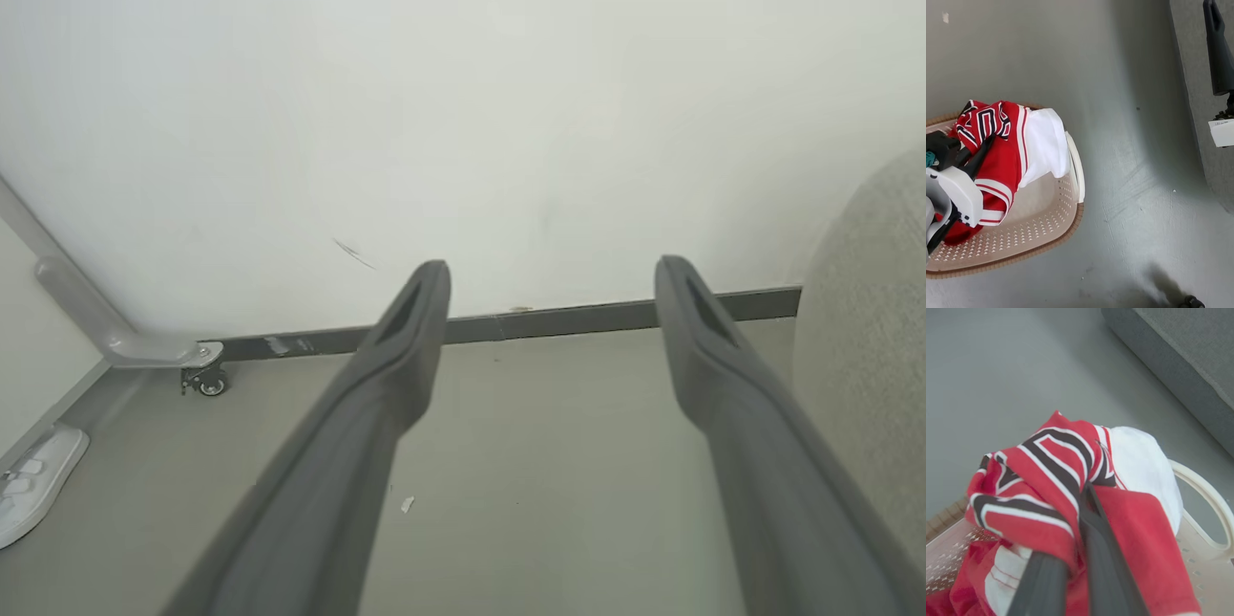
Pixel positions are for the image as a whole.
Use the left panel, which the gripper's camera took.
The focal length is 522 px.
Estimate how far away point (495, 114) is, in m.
0.52
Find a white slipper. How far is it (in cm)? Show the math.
Pixel: (28, 489)
Edge pixels: (10, 471), (48, 511)
Span in the image = √((48 − 10)² + (511 − 471)²) = 55 px
Physical span ≈ 7.1 cm
Distance from the camera = focal length × physical span ÷ span in the image = 522 × 7.1 ÷ 55 = 67.4 cm
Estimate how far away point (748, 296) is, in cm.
62.1
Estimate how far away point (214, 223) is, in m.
0.66
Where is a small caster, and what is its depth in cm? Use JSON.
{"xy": [211, 381], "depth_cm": 76.2}
